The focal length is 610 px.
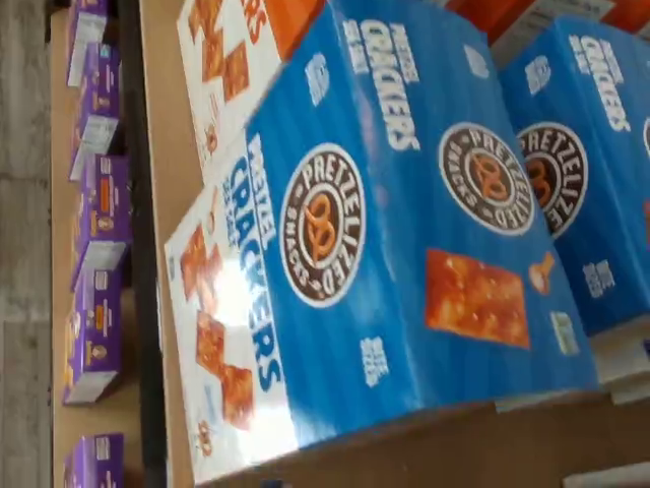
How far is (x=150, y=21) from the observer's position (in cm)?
44.6

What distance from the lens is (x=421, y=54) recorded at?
21.2 cm

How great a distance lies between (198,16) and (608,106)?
266 mm

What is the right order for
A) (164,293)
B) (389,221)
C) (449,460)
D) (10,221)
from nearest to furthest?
(389,221), (164,293), (449,460), (10,221)

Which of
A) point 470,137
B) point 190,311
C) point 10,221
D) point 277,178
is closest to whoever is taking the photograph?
point 470,137

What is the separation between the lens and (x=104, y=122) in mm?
922

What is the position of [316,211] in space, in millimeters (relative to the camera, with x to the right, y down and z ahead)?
(-6, -15, 216)

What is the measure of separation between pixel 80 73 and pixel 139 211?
77.6 centimetres

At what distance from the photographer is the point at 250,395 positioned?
25.8 cm

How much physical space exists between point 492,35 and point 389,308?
225 millimetres

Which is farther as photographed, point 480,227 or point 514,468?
point 514,468

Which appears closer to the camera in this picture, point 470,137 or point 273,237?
point 470,137

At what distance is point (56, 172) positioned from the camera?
1077 millimetres

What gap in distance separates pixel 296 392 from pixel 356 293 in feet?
0.177

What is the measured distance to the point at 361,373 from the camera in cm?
18.6

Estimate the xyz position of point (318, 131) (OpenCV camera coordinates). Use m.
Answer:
(-0.005, -0.044, 0.217)

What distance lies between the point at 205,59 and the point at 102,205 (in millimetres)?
520

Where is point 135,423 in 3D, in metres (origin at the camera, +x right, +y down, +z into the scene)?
(-0.304, 0.258, 0.946)

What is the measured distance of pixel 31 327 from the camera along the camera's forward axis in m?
1.008

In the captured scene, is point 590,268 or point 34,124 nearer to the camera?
point 590,268

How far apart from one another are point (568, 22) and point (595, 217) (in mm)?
97

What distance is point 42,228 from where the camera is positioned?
1.084 meters

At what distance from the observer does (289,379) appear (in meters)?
0.227
